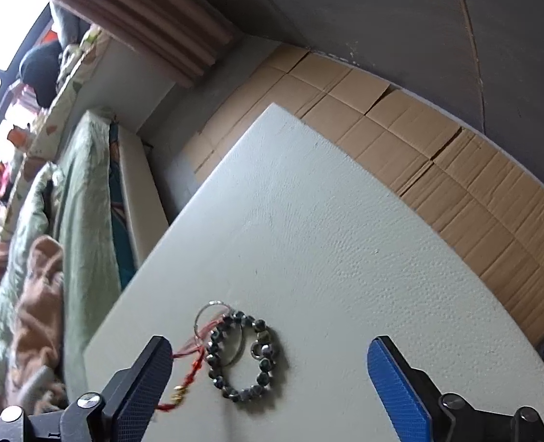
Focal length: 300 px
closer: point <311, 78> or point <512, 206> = point <512, 206>
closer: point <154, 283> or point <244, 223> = point <244, 223>
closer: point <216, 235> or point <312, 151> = point <312, 151>
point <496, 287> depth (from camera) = 42.7 centimetres
